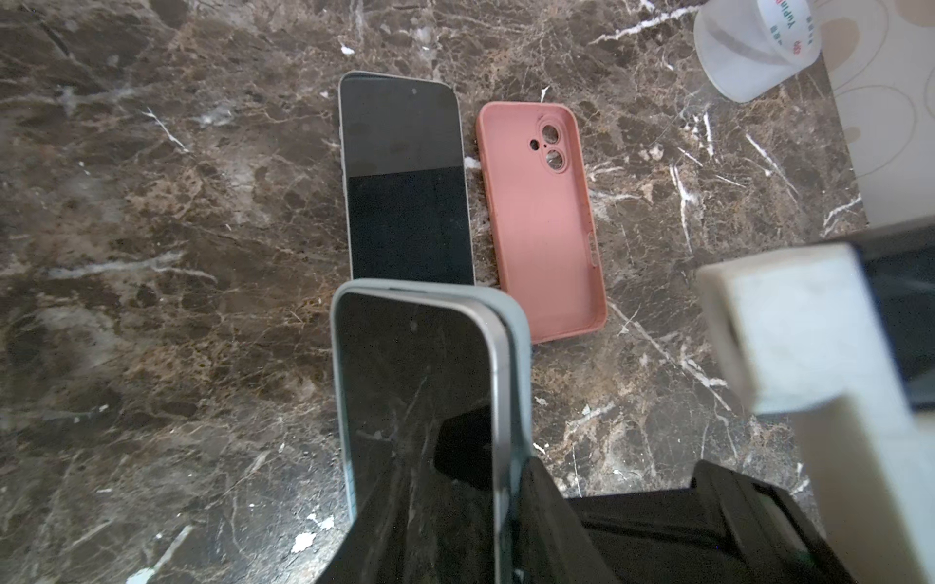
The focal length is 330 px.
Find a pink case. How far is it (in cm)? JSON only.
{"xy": [537, 197], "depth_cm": 22.4}
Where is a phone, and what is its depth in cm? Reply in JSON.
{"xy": [401, 118], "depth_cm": 19.3}
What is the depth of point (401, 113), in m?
0.193
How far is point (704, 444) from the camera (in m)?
0.253
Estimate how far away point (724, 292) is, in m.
0.070
